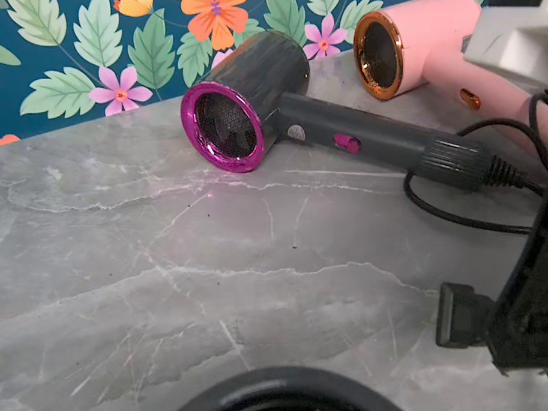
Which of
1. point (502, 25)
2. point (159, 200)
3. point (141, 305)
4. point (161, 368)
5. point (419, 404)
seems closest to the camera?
point (502, 25)

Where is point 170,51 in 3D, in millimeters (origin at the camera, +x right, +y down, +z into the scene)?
(-110, -153, 442)

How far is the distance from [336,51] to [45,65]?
0.316 metres

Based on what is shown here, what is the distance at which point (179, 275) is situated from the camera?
0.277 meters

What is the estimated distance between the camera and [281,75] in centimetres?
32.8

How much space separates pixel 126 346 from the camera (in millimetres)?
243

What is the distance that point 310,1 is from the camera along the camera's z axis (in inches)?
17.85

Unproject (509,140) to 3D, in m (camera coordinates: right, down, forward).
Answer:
(0.190, -0.049, 0.313)

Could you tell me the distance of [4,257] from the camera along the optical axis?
12.21 inches

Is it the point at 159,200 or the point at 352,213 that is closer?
the point at 352,213

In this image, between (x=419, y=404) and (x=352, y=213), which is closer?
(x=419, y=404)

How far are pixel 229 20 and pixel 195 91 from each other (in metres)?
0.163

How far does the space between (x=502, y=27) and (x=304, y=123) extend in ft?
0.645

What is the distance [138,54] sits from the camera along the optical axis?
0.435 meters

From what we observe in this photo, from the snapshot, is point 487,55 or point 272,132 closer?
point 487,55

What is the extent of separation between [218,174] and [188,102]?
0.062 meters

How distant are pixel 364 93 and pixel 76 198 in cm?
29.0

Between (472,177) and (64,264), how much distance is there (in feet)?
0.980

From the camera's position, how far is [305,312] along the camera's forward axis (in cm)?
24.3

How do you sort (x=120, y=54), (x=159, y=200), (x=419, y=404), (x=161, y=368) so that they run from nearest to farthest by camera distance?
(x=419, y=404)
(x=161, y=368)
(x=159, y=200)
(x=120, y=54)

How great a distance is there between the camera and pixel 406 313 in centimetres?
23.4

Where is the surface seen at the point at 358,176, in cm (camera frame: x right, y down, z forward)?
(6.9, -2.2, 32.7)

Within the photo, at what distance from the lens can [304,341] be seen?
0.757 ft
